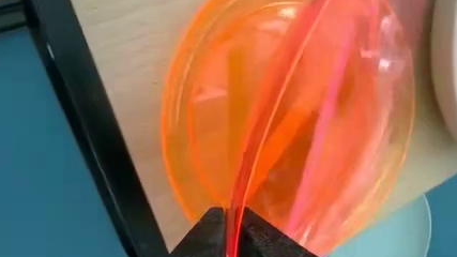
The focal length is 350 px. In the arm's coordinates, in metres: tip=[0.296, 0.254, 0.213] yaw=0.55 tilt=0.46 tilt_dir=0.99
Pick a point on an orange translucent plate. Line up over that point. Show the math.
Orange translucent plate: at (211, 103)
Where the gripper would land: (176, 184)
Offset right in the picture ≈ 0.018 m
Offset up in the picture ≈ 0.037 m
Picture right, in the arm's axes = (cos(yaw), sin(yaw)) = (cos(0.55), sin(0.55)) = (0.853, 0.523)
Picture up, in the arm's axes = (-sin(yaw), cos(yaw)) = (-0.523, 0.853)
Move = offset right × picture right + offset up × picture up = 0.018 × (0.853, 0.523) + 0.037 × (-0.523, 0.853) = (-0.004, 0.041) m
Target = tip + move = (0.296, 0.254) + (-0.004, 0.041) = (0.292, 0.295) m
Length of the move = √((-0.004)² + 0.041²) = 0.041 m
Already lined up (within 0.02 m)? 0.041 ≥ 0.02, so no
